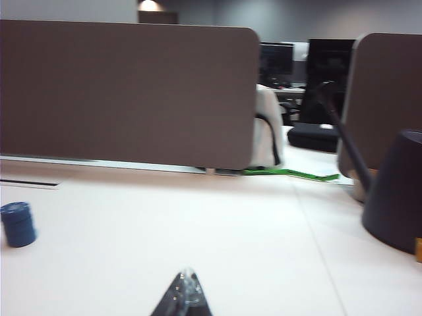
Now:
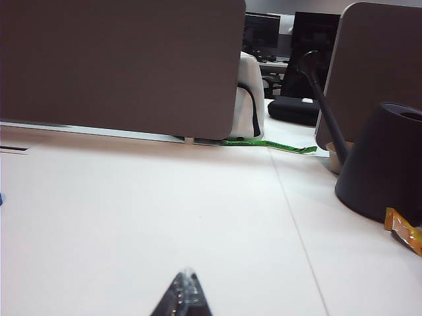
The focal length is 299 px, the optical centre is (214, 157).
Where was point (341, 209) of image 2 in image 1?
[370, 240]
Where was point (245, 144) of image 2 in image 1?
[266, 173]
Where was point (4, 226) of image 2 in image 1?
[36, 263]
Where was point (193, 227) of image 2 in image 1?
[218, 262]
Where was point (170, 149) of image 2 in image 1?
[191, 180]
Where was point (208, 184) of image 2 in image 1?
[230, 216]
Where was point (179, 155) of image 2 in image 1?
[201, 187]
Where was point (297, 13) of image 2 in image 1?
[310, 40]
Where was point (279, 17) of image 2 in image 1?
[292, 45]
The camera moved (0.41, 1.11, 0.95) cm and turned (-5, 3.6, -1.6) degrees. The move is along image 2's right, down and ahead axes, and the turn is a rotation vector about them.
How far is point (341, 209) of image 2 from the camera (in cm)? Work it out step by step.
Match in image 1: (370, 240)
Lens distortion: small
With the camera's turn undone = (370, 240) rotated by (5, -3.6, 1.6) degrees = (342, 214)
Disparity in y = 214 - 209 = 5 px, too small to triangulate
Estimated depth ~ 50.5 cm
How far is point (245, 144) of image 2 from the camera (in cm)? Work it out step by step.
Match in image 1: (266, 173)
Lens distortion: small
With the camera's turn undone = (266, 173) rotated by (5, -3.6, 1.6) degrees = (247, 148)
Disparity in y = 148 - 144 = 4 px, too small to triangulate
Estimated depth ~ 76.7 cm
